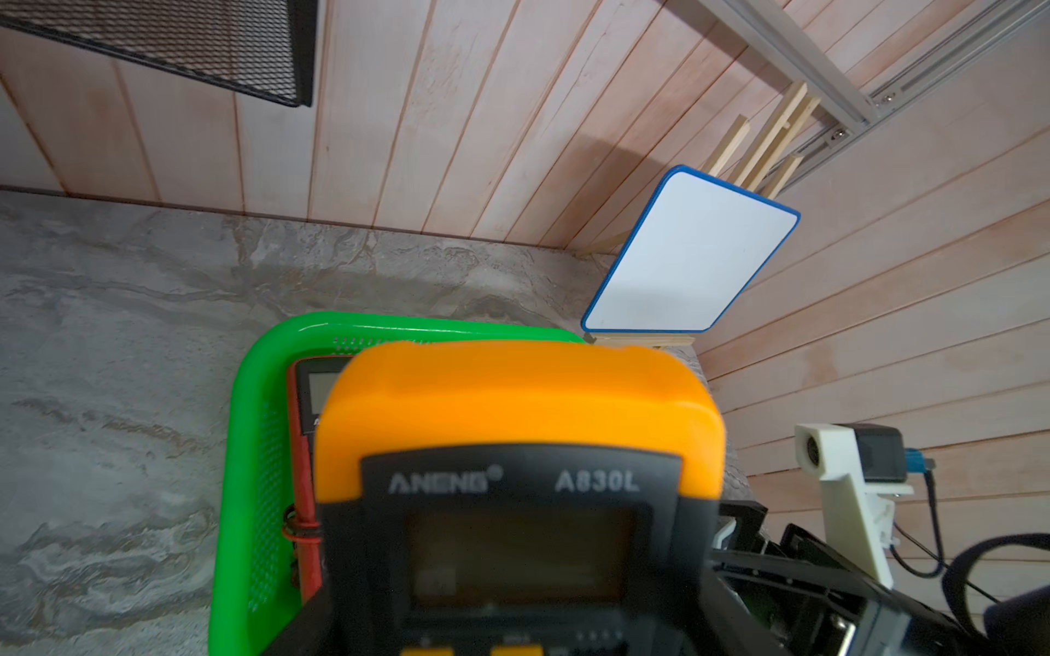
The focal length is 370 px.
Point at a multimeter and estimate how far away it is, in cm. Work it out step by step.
Location: (519, 468)
Edge pixels: (316, 498), (718, 498)
Size in the image = 718 - 316 = 402 px
Real size: about 6.4 cm
Distance = focal length * real size / size in the image = 370 * 6.4 / 402 = 5.9 cm
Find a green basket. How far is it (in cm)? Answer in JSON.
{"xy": [253, 593], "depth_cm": 23.6}
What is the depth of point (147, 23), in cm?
15.7
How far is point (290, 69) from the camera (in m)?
0.184
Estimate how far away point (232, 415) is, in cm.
25.4
